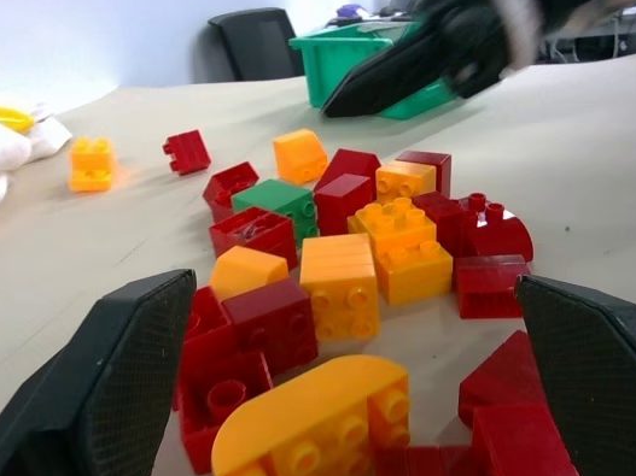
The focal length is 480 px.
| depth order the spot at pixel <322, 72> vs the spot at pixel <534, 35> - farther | The spot at pixel <322, 72> |
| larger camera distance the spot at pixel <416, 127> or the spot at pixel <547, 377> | The spot at pixel <416, 127> |
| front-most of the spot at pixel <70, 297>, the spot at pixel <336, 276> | The spot at pixel <336, 276> |
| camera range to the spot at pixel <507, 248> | 24.2 centimetres |
